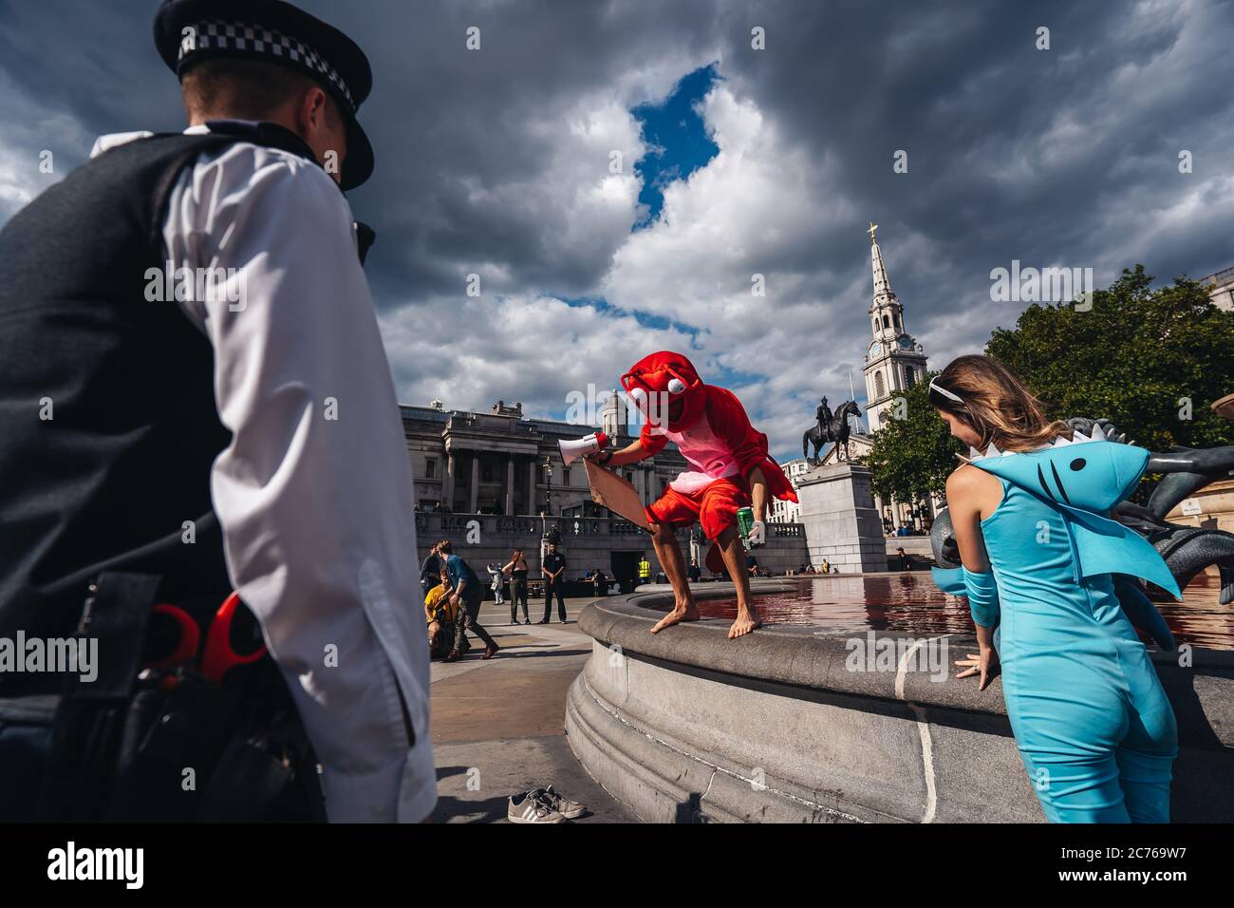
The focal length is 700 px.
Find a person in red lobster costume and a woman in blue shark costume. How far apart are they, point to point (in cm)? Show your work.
Person in red lobster costume: at (708, 479), depth: about 314.8 cm
Woman in blue shark costume: at (1060, 596), depth: about 172.5 cm
Offset across the image: about 71.9 cm
Depth offset = 314.8 - 172.5 = 142.3 cm
Straight-line distance = sqrt(offset across the image^2 + depth offset^2) = sqrt(71.9^2 + 142.3^2) = 159.4 cm
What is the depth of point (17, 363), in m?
1.184
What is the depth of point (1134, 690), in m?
1.633
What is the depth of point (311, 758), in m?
1.149
